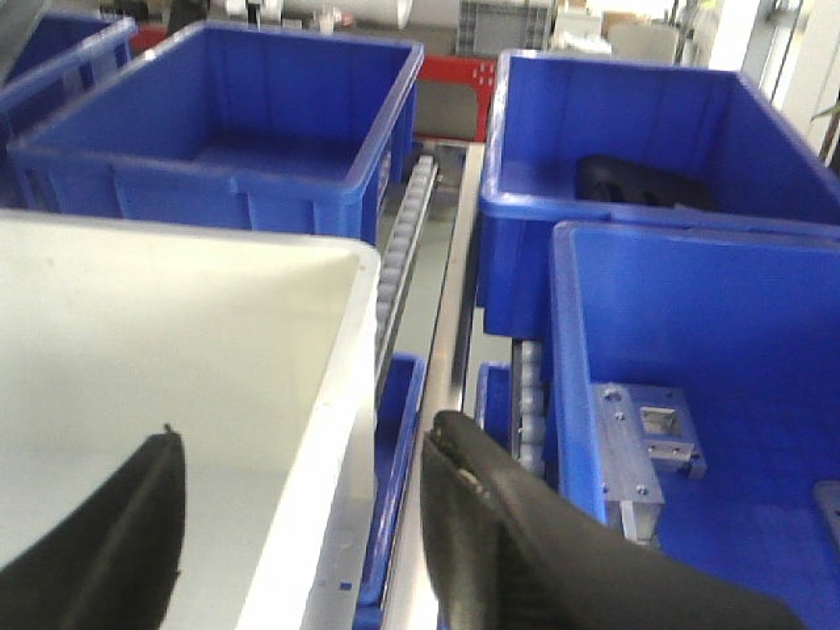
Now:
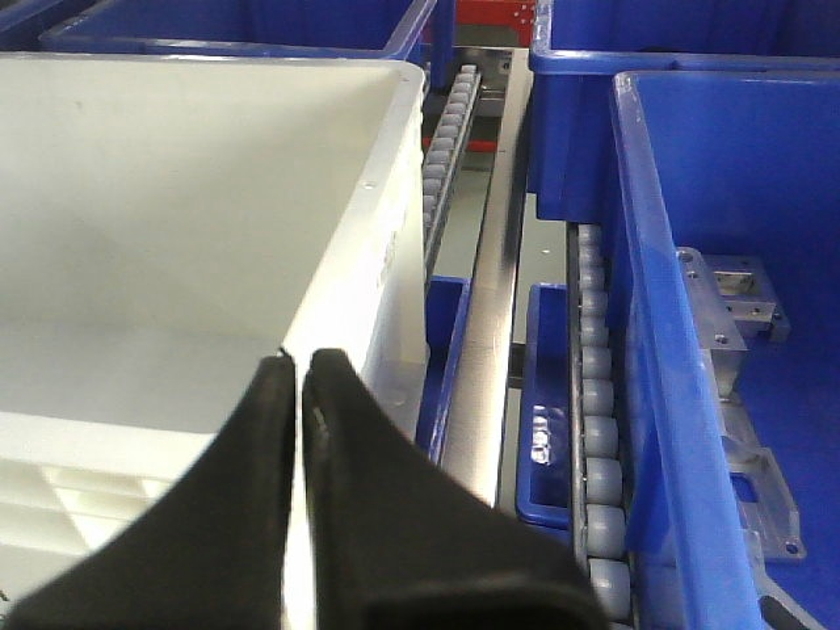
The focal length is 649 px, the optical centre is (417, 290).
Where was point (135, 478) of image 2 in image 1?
out of view
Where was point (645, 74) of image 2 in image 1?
[580, 225]
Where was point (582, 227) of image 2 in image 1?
[525, 344]
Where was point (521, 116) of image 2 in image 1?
[473, 220]
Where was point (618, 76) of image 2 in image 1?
[556, 227]
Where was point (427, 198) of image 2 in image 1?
[381, 307]
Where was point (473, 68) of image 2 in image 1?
[430, 160]
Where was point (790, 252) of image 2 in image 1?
[712, 384]
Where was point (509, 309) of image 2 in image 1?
hidden
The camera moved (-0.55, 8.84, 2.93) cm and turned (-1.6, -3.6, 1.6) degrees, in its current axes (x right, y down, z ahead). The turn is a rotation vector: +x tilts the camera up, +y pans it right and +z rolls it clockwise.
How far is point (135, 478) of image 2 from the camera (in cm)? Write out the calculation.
In image 1: out of view, so can't triangulate
Estimated depth ≈ 18.1 cm
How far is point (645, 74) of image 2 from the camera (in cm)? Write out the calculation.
In image 1: (580, 225)
Lens distortion: small
Without the rotation = (580, 225) rotated by (1.6, 3.6, -1.6) degrees = (623, 200)
Shift in y = 200 - 74 = 126 px
Pixels from centre = 200 - 290 = -90 px
Depth = (focal length * move down - pixels from centre * move ahead) / shift = (649 * 8.84 - (-90) * 2.93) / 126 = (5737.16 - (-263.7)) / 126 = 6000.86 / 126 = 47.6 cm
